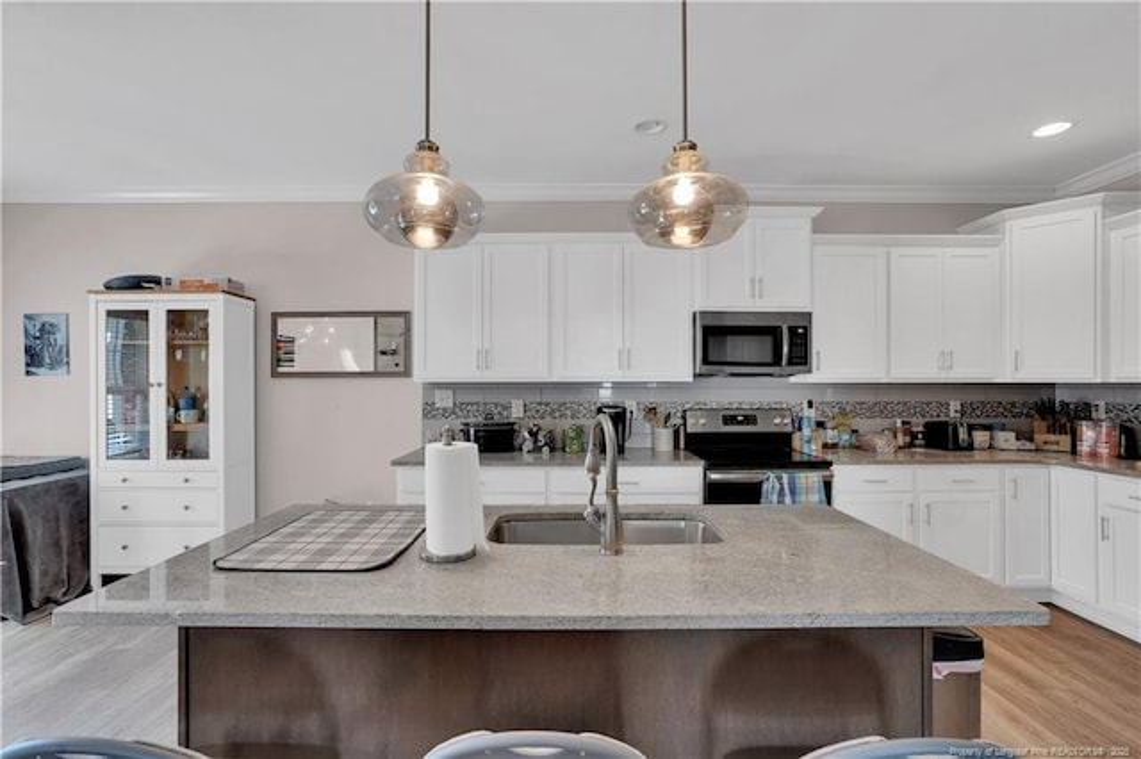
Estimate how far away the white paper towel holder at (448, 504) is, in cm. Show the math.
Endpoints: (449, 428), (444, 562)
True size ≈ 33.2 cm
Apparent size = √((449 - 444)² + (562 - 428)²) = 134 px
Focal length ≈ 560 px
Depth = focal length × true size / apparent size = 560 × 33.2 / 134 = 138.7 cm
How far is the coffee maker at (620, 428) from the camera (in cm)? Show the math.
Endpoints: (598, 406), (625, 453)
True size ≈ 34.5 cm
Apparent size = √((625 - 598)² + (453 - 406)²) = 54 px
Depth = focal length × true size / apparent size = 560 × 34.5 / 54 = 357.8 cm
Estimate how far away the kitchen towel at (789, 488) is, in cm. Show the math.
Endpoints: (760, 488), (825, 488)
True size ≈ 35.7 cm
Apparent size = 825 - 760 = 65 px
Depth = focal length × true size / apparent size = 560 × 35.7 / 65 = 307.6 cm
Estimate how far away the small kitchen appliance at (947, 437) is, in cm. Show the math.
Endpoints: (922, 435), (971, 435)
True size ≈ 31.1 cm
Apparent size = 971 - 922 = 49 px
Depth = focal length × true size / apparent size = 560 × 31.1 / 49 = 355.4 cm
